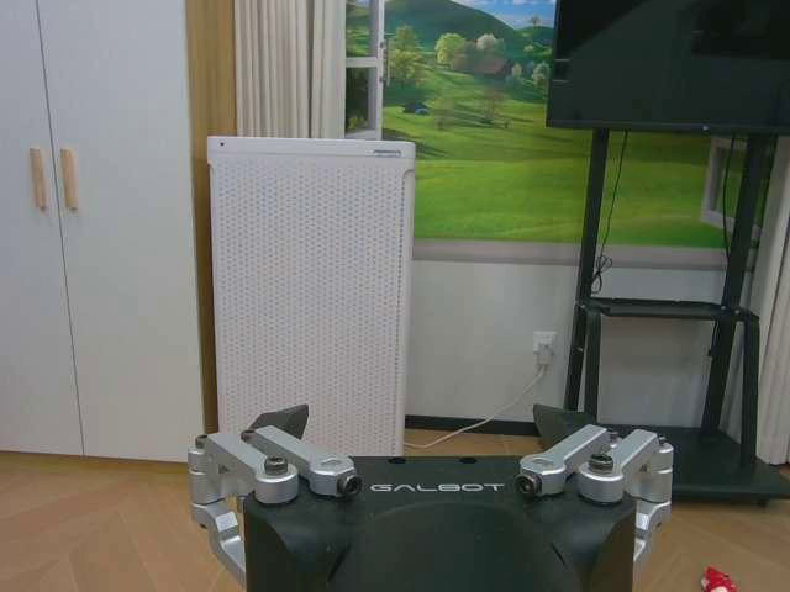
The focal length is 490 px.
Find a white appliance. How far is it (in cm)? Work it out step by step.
Pixel: (311, 296)
Edge pixels: (214, 295), (409, 298)
Size in pixels = √((409 − 214)² + (298 − 295)²) = 195 px
Actual size ≈ 54.7 cm
Distance = focal length × actual size / size in pixels = 490 × 54.7 / 195 = 137.5 cm
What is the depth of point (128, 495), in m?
1.459
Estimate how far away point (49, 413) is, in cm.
150.5
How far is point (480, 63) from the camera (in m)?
1.673
